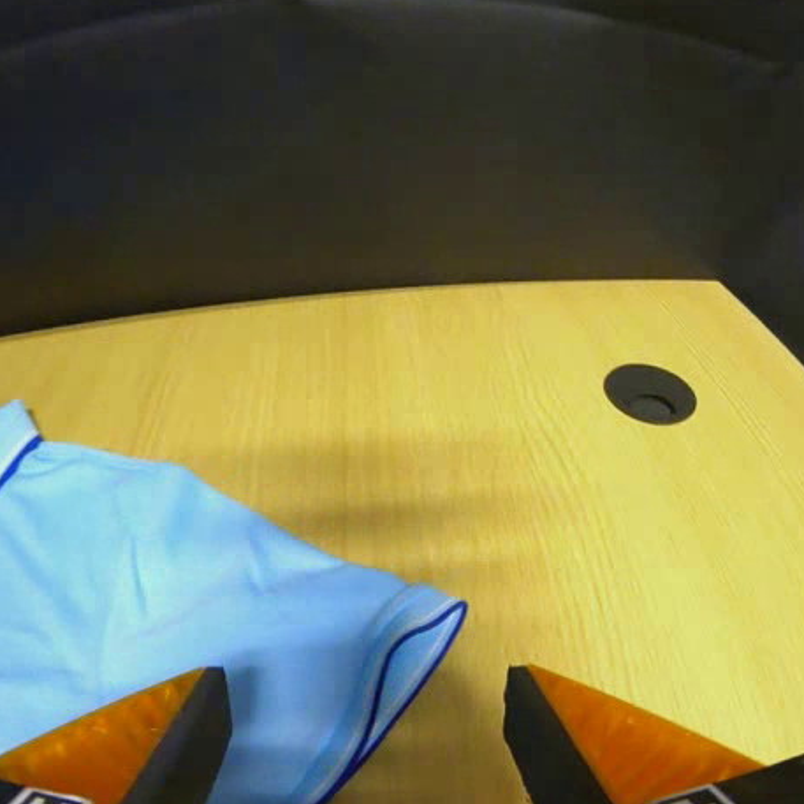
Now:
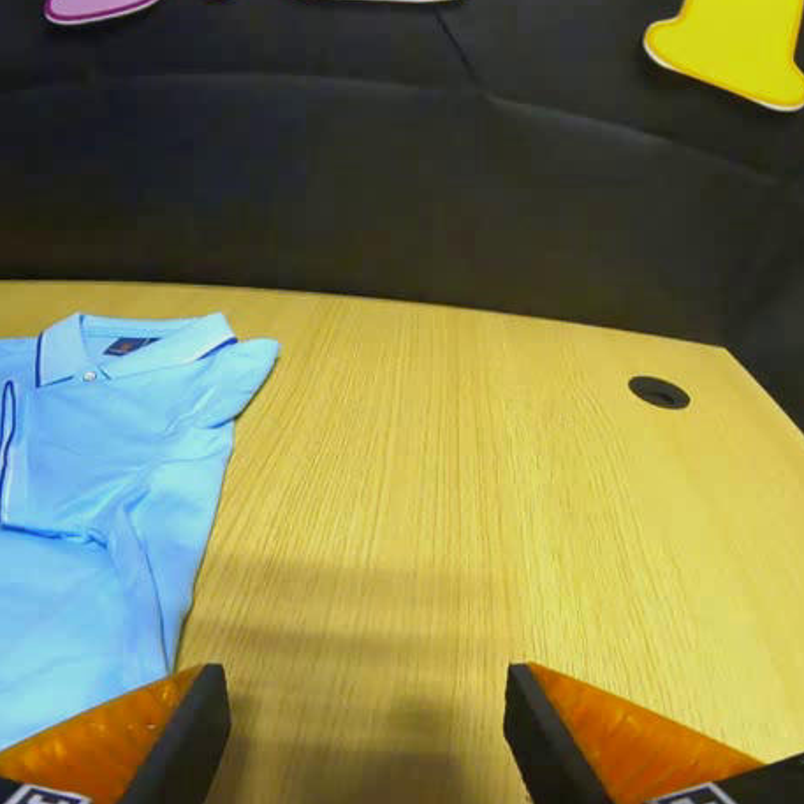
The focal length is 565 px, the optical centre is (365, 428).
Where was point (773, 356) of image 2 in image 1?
[780, 284]
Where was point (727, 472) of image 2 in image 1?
[757, 542]
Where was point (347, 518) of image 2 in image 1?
hidden
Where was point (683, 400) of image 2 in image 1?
[681, 402]
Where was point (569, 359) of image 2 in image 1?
[501, 351]
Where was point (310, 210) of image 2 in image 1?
[93, 216]
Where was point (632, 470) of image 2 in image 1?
[619, 585]
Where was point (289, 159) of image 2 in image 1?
[38, 159]
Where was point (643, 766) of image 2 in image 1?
on the gripper
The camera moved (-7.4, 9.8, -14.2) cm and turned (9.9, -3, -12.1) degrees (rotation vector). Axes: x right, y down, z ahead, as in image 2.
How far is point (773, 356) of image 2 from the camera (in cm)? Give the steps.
Match in image 1: (780, 284)
Lens distortion: too large to triangulate
Depth ≈ 50.0 cm
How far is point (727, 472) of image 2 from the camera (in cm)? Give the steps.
Match in image 1: (757, 542)
Lens distortion: too large to triangulate
Depth ≈ 32.8 cm
